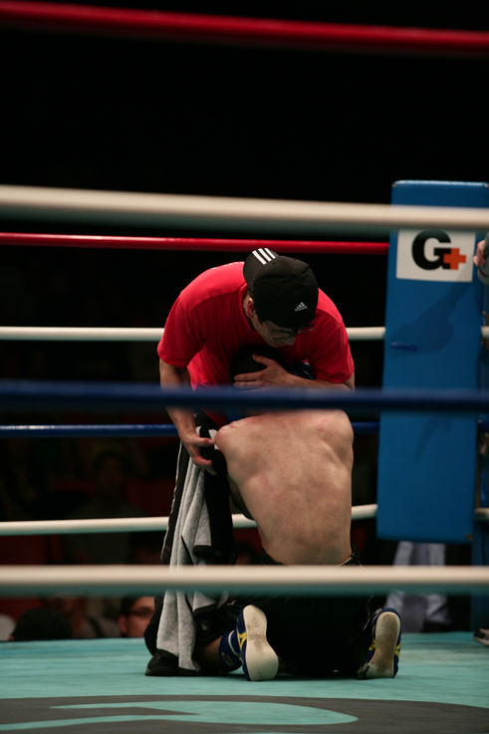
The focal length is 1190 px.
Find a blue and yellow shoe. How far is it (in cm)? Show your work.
Location: (382, 646)
Opposite edges: (375, 677), (390, 609)
Apparent size = √((390 - 375)² + (677 - 609)²) = 70 px
Real size ≈ 24.6 cm
Distance = focal length · real size / apparent size = 1190 · 24.6 / 70 = 418.2 cm
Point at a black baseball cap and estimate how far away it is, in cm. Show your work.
Location: (281, 288)
Opposite edges: (252, 252), (309, 323)
Apparent size = √((309 - 252)² + (323 - 252)²) = 91 px
Real size ≈ 32.3 cm
Distance = focal length · real size / apparent size = 1190 · 32.3 / 91 = 422.4 cm
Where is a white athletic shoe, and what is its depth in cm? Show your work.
Location: (255, 645)
Opposite edges: (247, 607), (263, 679)
Apparent size = √((263 - 247)² + (679 - 607)²) = 74 px
Real size ≈ 25.4 cm
Distance = focal length · real size / apparent size = 1190 · 25.4 / 74 = 408.5 cm
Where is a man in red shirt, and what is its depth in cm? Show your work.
Location: (210, 353)
Opposite edges: (147, 672), (282, 257)
Apparent size = √((282 - 147)² + (672 - 257)²) = 436 px
Real size ≈ 166.9 cm
Distance = focal length · real size / apparent size = 1190 · 166.9 / 436 = 455.5 cm
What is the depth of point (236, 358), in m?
4.55
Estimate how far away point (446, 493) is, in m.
5.08
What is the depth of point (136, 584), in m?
2.81
